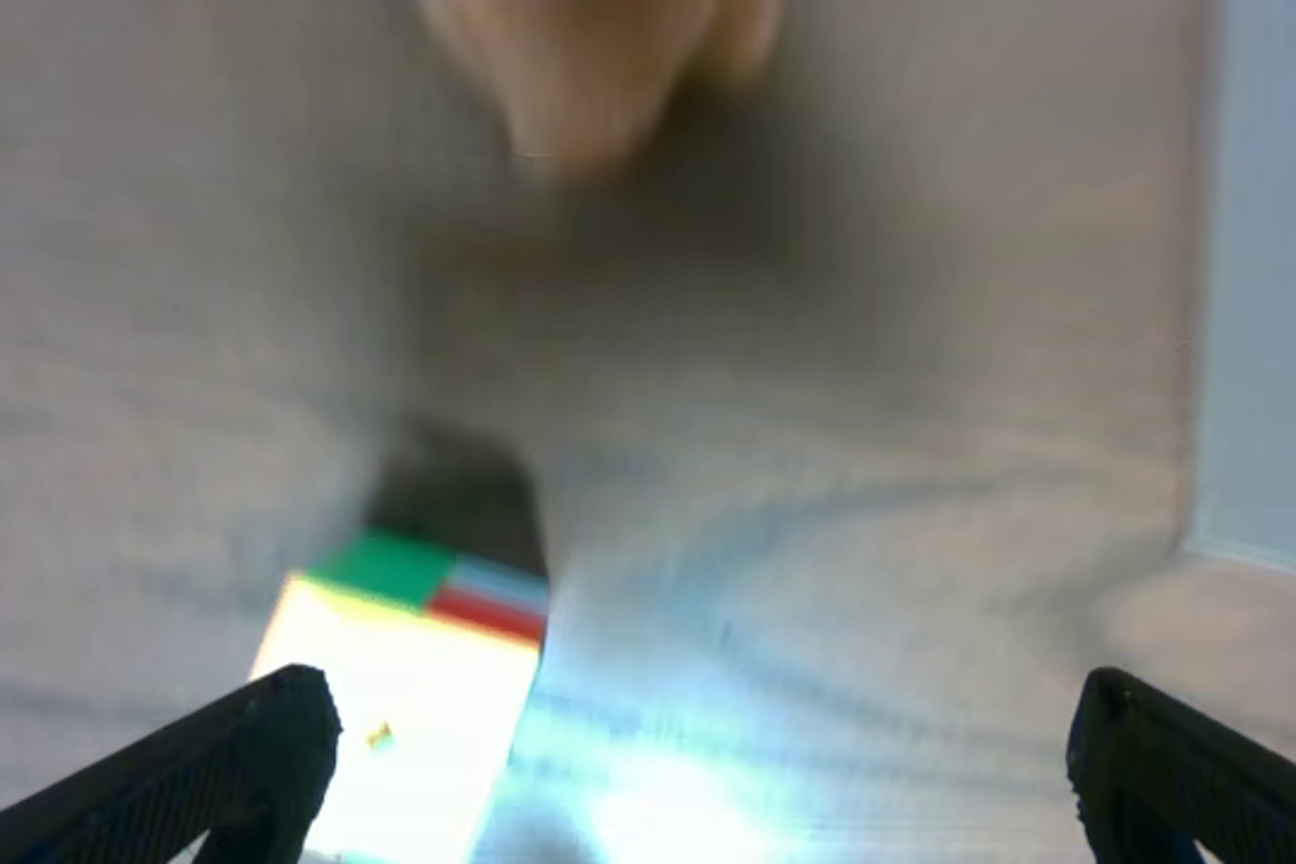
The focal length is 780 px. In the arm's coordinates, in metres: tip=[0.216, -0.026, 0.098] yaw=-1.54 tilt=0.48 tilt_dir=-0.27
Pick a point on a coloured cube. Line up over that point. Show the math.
Coloured cube: pixel (399, 678)
Where the gripper would land: (622, 561)
Error right in the picture ~ -0.045 m
Error up in the picture ~ -0.015 m
Picture right, in the arm's axes = (cos(yaw), sin(yaw)) = (cos(-1.54), sin(-1.54)) = (0.031, -1.000)
Picture up, in the arm's axes = (-sin(yaw), cos(yaw)) = (1.000, 0.031)
Move = error right * picture right + error up * picture up = -0.045 * (0.031, -1.000) + (-0.015) * (1.000, 0.031) = (-0.016, 0.045) m
New position = tip + move = (0.216, -0.026) + (-0.016, 0.045) = (0.200, 0.019) m
Length of the move = sqrt((-0.016)**2 + 0.045**2) = 0.048 m
Lined up already (within 0.02 m)? 0.048 >= 0.02, so no
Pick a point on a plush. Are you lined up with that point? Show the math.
Plush: pixel (603, 58)
Where the gripper would land: (622, 561)
Error right in the picture ~ -0.008 m
Error up in the picture ~ 0.111 m
Picture right, in the arm's axes = (cos(yaw), sin(yaw)) = (cos(-1.54), sin(-1.54)) = (0.031, -1.000)
Picture up, in the arm's axes = (-sin(yaw), cos(yaw)) = (1.000, 0.031)
Move = error right * picture right + error up * picture up = -0.008 * (0.031, -1.000) + 0.111 * (1.000, 0.031) = (0.111, 0.011) m
New position = tip + move = (0.216, -0.026) + (0.111, 0.011) = (0.327, -0.015) m
Length of the move = sqrt(0.111**2 + 0.011**2) = 0.112 m
Lined up (within 0.02 m)? 0.112 >= 0.02, so no
